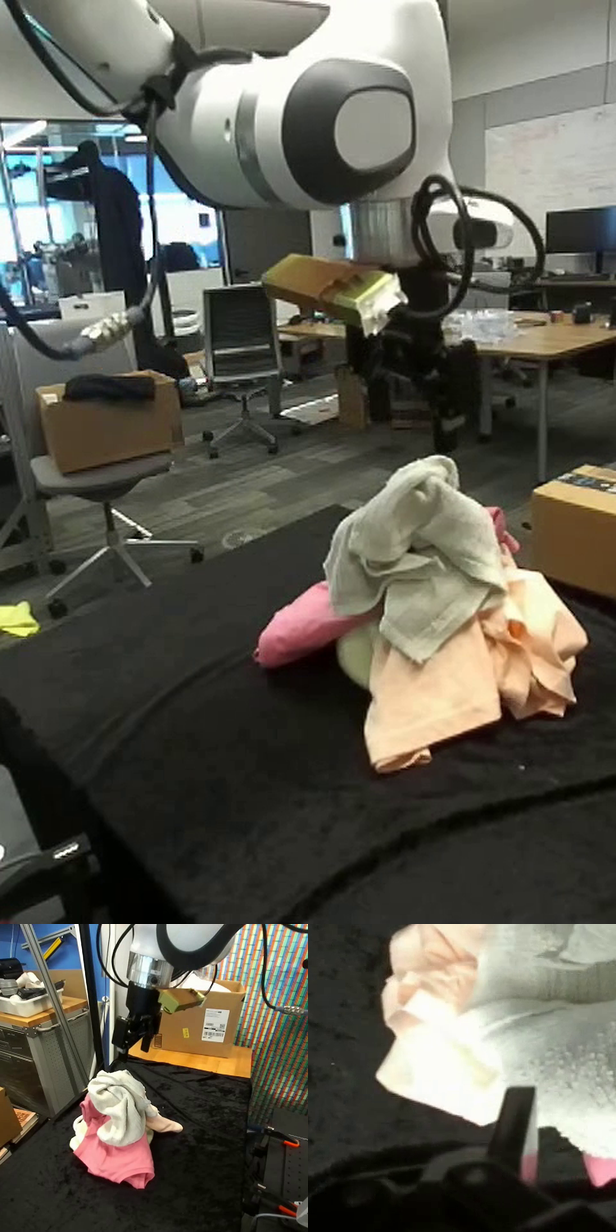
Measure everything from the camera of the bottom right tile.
<question>The spot at (548, 983) and the spot at (590, 1221): which is further from the camera?</question>
<answer>spot at (548, 983)</answer>
<question>Give me the depth of the spot at (442, 1117). Measure in inches. Number only.</question>
<answer>18.9</answer>
<question>What depth does the camera see the spot at (570, 1147) at (inches)? Number only.</question>
<answer>19.3</answer>
<question>distance from camera to the spot at (522, 986) (inches)? Number only.</question>
<answer>10.9</answer>
<question>What distance separates the spot at (375, 931) from the spot at (522, 986) (inches)? Number only.</question>
<answer>6.5</answer>
<question>Give me the depth of the spot at (375, 931). Measure in inches. Number only.</question>
<answer>16.3</answer>
<question>How far is the spot at (377, 993) from me, looking through this camera (inches)? Number only.</question>
<answer>17.1</answer>
